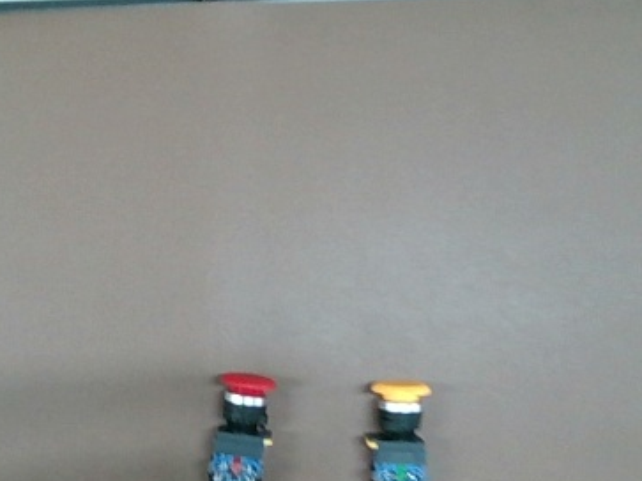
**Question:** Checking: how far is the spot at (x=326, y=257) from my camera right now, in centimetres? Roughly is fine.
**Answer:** 48 centimetres from the camera.

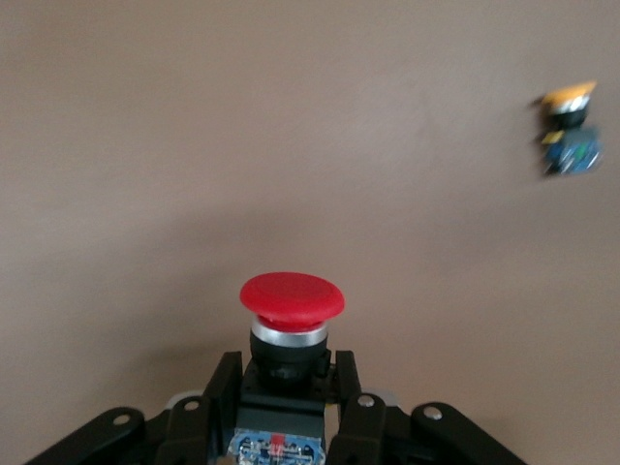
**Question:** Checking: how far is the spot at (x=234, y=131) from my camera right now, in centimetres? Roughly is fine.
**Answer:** 36 centimetres from the camera.

